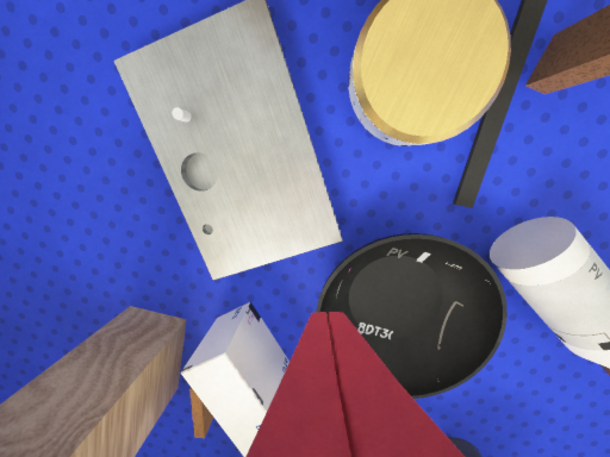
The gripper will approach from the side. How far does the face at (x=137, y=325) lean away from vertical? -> around 0 deg
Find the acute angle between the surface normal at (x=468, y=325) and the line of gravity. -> around 52 deg
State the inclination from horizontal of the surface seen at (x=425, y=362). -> around 51 deg
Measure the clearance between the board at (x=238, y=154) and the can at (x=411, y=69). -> around 3.3 centimeters
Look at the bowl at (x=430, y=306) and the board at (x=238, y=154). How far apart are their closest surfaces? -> around 1.1 centimeters
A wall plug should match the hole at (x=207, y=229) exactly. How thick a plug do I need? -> around 0.8 centimeters
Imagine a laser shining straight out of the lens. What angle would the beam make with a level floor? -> around 75 deg
